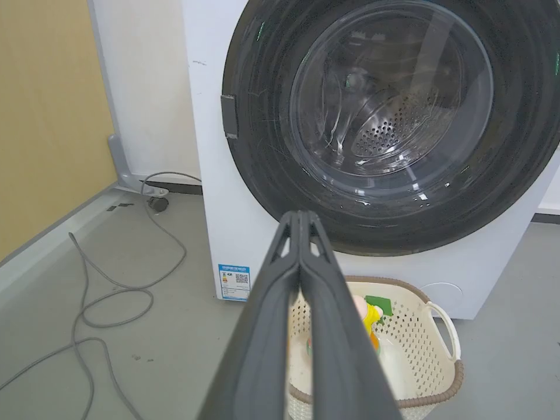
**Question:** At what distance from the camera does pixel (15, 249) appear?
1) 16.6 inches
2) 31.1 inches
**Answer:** 2

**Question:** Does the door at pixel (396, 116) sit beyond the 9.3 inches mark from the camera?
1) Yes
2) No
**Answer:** 1

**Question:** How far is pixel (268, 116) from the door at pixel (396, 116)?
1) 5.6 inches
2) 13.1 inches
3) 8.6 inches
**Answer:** 3

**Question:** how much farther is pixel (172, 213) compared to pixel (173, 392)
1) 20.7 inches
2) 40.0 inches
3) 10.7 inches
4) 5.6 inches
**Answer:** 1

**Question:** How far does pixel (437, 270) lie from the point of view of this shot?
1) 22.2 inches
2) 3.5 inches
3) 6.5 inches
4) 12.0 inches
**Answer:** 1

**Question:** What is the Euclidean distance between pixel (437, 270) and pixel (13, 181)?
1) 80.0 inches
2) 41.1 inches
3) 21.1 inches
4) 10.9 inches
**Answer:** 2

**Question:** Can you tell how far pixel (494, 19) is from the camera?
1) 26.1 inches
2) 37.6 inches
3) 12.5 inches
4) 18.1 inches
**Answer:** 3

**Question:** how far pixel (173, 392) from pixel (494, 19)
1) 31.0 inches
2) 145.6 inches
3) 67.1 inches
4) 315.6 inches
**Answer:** 1

